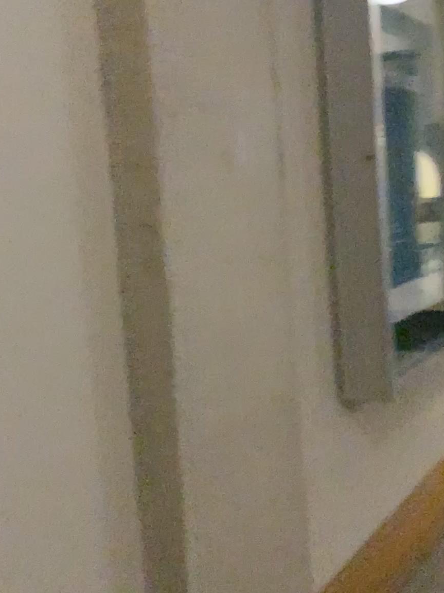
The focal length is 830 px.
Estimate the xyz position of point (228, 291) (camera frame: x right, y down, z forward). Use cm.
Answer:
(1, -1, 184)

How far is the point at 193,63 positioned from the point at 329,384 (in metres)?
1.26

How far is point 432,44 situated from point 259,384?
1.95 m

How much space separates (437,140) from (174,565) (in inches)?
89.0

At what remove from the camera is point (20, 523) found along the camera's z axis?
141 centimetres

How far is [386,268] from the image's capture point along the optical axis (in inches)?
119

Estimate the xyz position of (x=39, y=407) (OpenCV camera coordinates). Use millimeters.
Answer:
(-322, 195, 1457)

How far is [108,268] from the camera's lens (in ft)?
5.22

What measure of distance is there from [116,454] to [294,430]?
27.3 inches

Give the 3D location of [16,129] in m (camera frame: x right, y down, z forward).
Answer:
(-0.35, -0.29, 1.41)

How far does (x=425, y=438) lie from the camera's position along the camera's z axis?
3.62 m

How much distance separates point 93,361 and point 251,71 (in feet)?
2.61

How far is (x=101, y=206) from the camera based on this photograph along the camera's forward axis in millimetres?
1588

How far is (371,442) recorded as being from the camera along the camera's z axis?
3.00 metres

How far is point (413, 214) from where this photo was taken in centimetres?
319

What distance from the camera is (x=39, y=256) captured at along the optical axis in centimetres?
146

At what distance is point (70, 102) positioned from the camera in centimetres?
153
